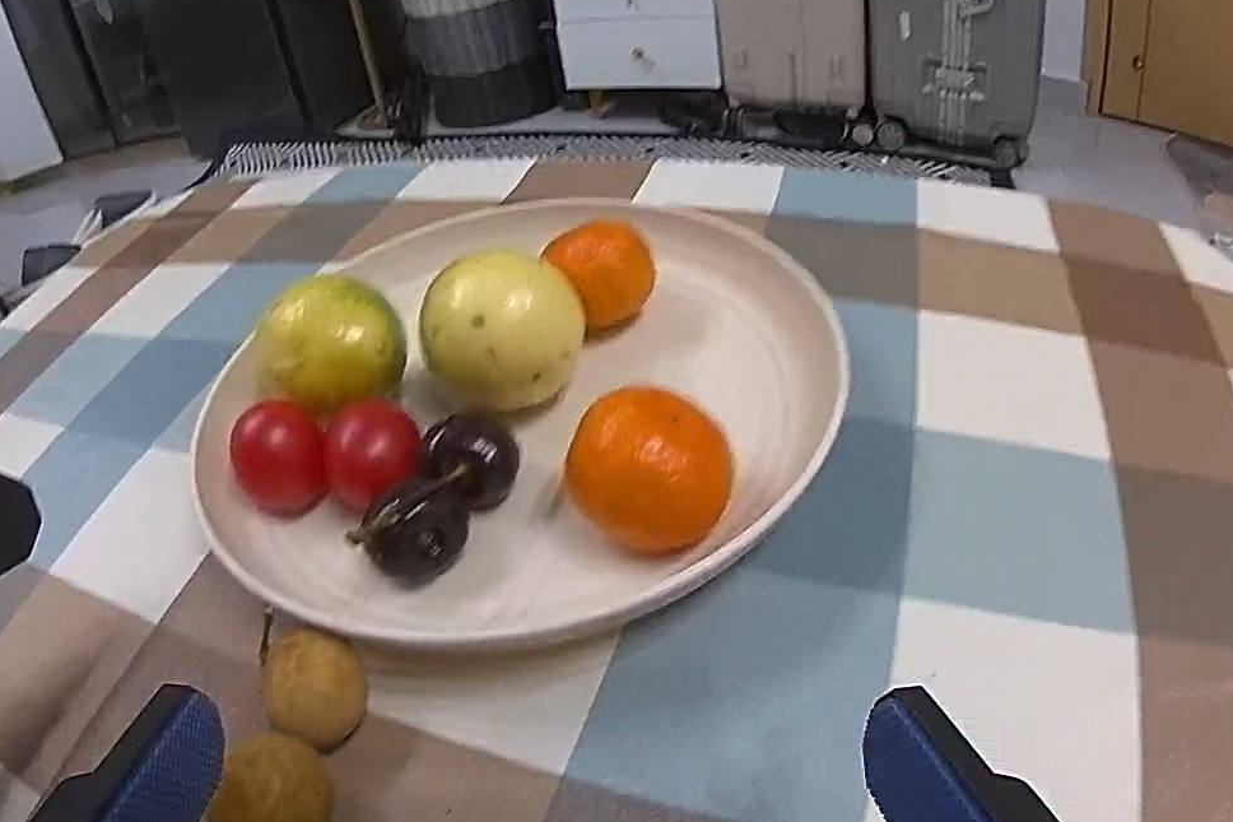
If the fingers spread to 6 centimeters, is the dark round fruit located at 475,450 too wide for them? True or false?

false

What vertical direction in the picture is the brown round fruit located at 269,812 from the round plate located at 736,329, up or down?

down

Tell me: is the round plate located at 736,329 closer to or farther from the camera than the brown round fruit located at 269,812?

farther

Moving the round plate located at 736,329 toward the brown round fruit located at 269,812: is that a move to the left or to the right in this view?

left

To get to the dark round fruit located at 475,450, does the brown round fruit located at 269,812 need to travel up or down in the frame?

up

